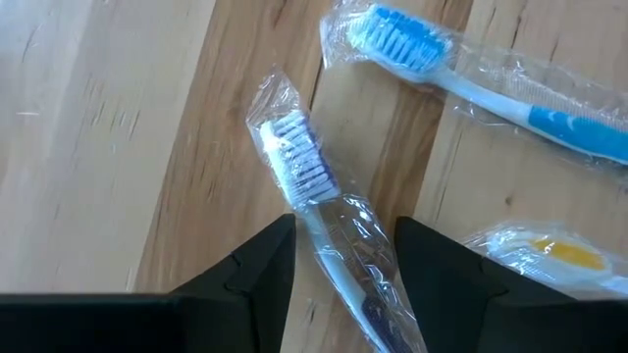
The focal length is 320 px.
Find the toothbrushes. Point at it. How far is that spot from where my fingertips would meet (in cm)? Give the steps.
Where the fingertips would meet: pixel (345, 234), depth ≈ 11.0 cm
Toothbrushes: pixel (321, 226), depth ≈ 10.9 cm
Ahead = object depth - fingertip depth = 10.9 - 11.0 = -0.1 cm
Right of the fingertips ≈ -0.8 cm
Down from the fingertips ≈ -0.3 cm
Total distance = sqrt(ahead^2 + right^2 + down^2) = sqrt((-0.1)^2 + (-0.8)^2 + (-0.3)^2) = 0.9 cm
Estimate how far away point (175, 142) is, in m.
0.11
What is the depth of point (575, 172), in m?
0.11
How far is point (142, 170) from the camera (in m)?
0.11
